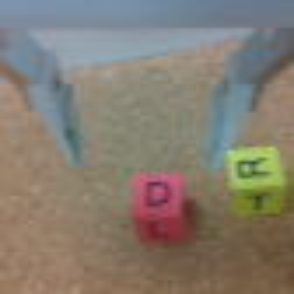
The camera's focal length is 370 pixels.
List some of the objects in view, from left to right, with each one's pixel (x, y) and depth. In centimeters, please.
red letter cube: [159, 201], 24.3 cm
yellow-green letter cube: [257, 176], 24.5 cm

